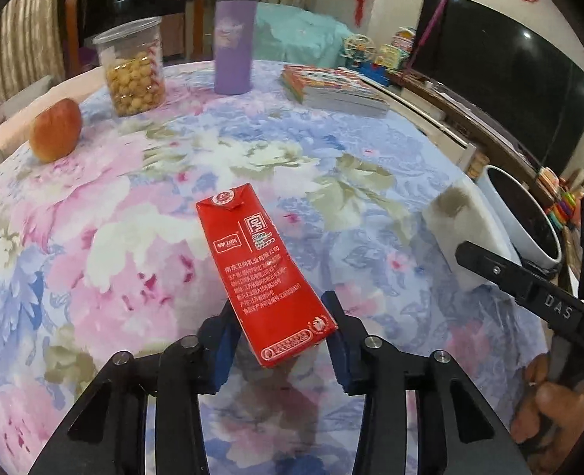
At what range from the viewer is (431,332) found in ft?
0.425

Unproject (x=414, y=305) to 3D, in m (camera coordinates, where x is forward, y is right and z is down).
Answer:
(0.140, 0.083, 0.045)

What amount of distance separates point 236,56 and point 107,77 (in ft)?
0.649

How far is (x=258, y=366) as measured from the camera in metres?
0.108

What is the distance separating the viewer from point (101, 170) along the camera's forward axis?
0.574ft

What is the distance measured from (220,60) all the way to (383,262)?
1.152ft

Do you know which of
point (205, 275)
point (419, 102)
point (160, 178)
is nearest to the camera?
point (205, 275)

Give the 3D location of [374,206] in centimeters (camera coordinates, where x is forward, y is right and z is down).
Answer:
(19.0, 6.9, -2.5)

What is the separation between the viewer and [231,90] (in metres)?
0.318

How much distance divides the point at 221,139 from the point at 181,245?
0.134m

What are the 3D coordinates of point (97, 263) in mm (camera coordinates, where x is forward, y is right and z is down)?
(123, -133, 18)

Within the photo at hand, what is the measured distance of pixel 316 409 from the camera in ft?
0.317

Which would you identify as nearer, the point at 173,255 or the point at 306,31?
the point at 173,255

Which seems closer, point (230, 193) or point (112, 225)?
point (230, 193)

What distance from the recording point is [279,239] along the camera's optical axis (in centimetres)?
9.7

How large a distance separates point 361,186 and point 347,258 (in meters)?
0.080

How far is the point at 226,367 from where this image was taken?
2.99 inches

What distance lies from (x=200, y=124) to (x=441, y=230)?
27.5cm

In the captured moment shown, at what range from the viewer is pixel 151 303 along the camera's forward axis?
0.385 feet

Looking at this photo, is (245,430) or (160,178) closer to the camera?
(245,430)

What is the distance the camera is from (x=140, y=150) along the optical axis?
0.201 meters

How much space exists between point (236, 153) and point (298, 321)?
0.572ft

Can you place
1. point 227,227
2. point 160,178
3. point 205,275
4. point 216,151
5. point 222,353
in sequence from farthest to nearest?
1. point 216,151
2. point 160,178
3. point 205,275
4. point 227,227
5. point 222,353
